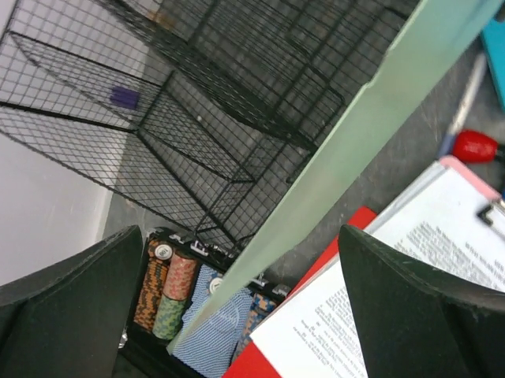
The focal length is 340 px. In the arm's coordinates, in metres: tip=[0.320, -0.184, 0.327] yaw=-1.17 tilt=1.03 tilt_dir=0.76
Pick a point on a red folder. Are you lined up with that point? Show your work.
Red folder: pixel (251, 360)
Spot straight below the gripper: (364, 215)
Offset right in the picture ≈ -0.136 m
Offset up in the picture ≈ -0.181 m
Picture right, in the arm's axes = (cos(yaw), sin(yaw)) = (cos(-1.17), sin(-1.17)) = (0.390, -0.921)
Picture up, in the arm's axes = (-sin(yaw), cos(yaw)) = (0.921, 0.390)
Move = offset right * picture right + offset up * picture up = -0.136 * (0.390, -0.921) + (-0.181) * (0.921, 0.390) = (-0.220, 0.055) m
Goal = tip + move = (0.320, -0.184) + (-0.220, 0.055) = (0.100, -0.129) m
Distance to move = sqrt((-0.220)^2 + 0.055^2) = 0.227 m
Lined up (within 0.02 m)? 0.227 >= 0.02, so no
